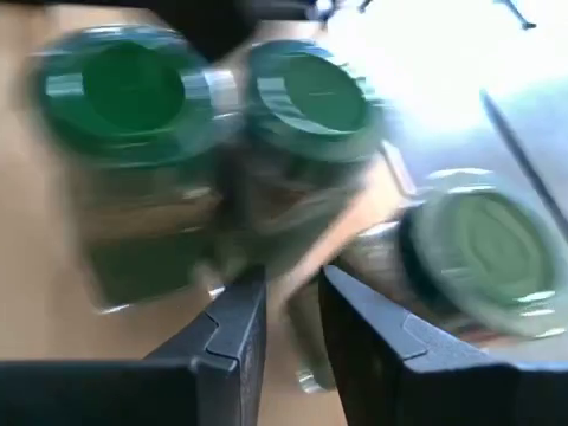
Depth check: is pixel 398,131 in front of pixel 38,195 from the camera's point of view?
Answer:
no
Which is further off, pixel 499,370 or pixel 88,295?
Answer:
pixel 88,295
From where this photo was taken, how far away is pixel 91,118 (inches)?
Answer:
3.1 inches
Tell me how far it is between pixel 91,118 and pixel 398,131. (in inches)
Answer:
62.5 inches
What is the direct line distance between pixel 12,341 and pixel 425,155 (inches)?
Answer:
61.0 inches
What's the range from the camera to pixel 12,341 (inches)?
Answer:
7.0 inches
What's the depth of pixel 425,155 in this frame (inches)?
Answer:
60.5 inches
